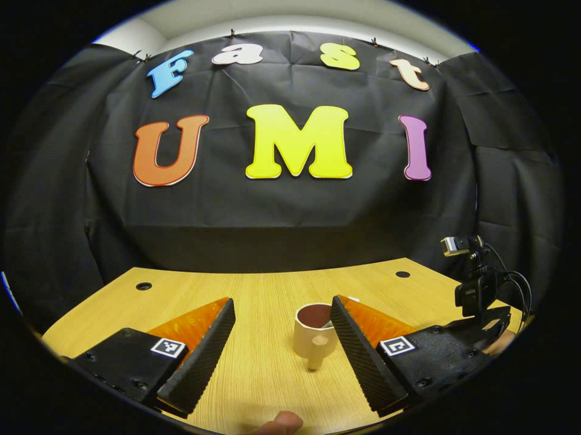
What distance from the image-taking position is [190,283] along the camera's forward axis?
1.528 feet

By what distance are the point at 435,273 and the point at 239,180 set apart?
74.1 centimetres

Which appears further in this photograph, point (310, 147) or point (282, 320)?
point (310, 147)

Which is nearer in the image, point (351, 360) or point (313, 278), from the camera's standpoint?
point (351, 360)

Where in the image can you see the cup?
[313,326]

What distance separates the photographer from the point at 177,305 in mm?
348

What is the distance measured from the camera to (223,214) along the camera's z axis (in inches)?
21.12

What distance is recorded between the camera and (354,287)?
0.482 m

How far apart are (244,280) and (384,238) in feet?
1.595

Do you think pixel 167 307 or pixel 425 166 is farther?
pixel 425 166

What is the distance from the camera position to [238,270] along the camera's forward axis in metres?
0.567

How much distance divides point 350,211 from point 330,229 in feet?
0.294

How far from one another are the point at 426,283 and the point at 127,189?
103.8cm

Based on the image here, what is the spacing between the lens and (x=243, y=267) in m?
0.567

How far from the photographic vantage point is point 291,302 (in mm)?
416

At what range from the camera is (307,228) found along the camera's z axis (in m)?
0.561

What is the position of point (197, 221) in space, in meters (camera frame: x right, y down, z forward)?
(-0.274, 0.012, 0.527)

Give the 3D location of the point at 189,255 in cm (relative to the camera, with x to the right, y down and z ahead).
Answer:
(-31.8, 13.4, 53.8)
